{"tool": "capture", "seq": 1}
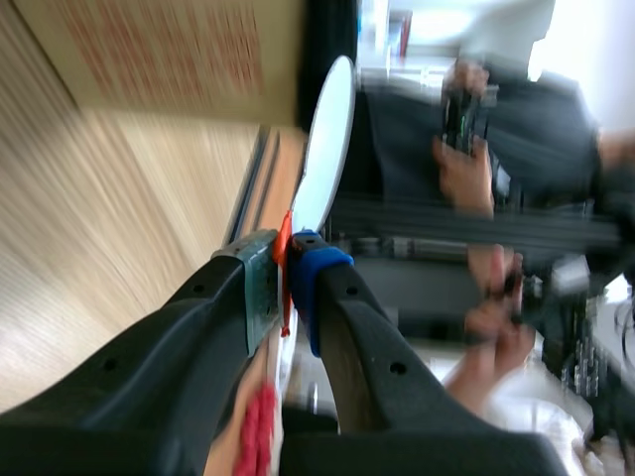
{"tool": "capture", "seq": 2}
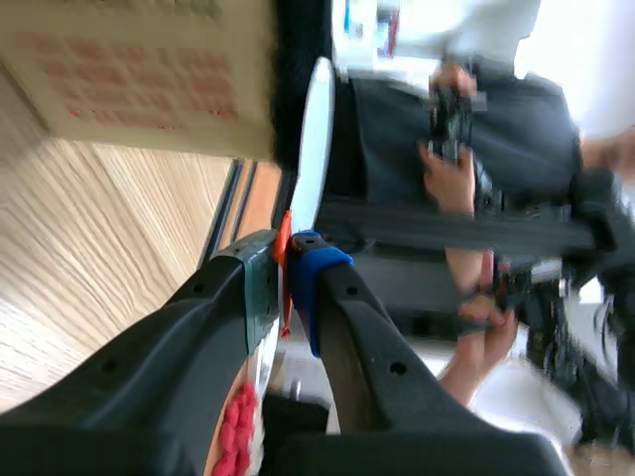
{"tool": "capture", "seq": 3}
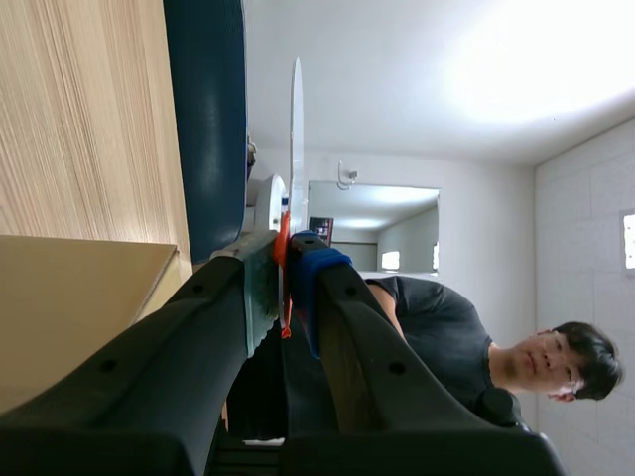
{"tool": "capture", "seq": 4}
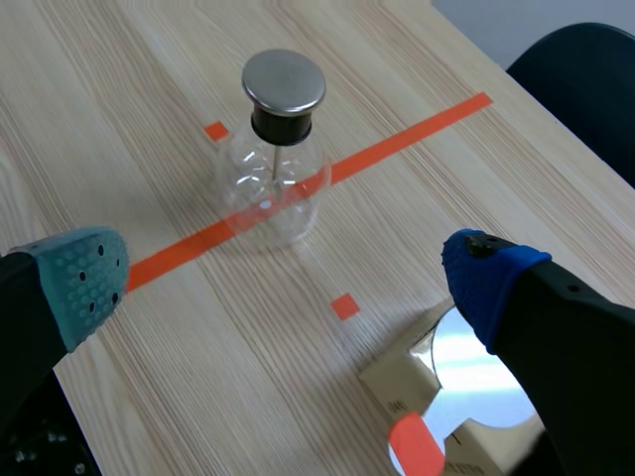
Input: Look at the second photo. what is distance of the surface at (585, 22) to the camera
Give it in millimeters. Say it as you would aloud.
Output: two thousand twenty-nine millimetres
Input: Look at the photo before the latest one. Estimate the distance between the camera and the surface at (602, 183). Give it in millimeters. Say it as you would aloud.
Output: two thousand seventy-one millimetres
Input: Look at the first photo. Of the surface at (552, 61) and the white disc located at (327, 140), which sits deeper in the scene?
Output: the surface at (552, 61)
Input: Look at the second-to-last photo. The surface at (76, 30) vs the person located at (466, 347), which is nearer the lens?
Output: the surface at (76, 30)
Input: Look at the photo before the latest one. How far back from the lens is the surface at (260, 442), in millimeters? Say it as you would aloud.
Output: eight hundred twenty-nine millimetres
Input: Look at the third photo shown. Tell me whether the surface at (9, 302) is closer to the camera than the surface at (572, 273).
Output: yes
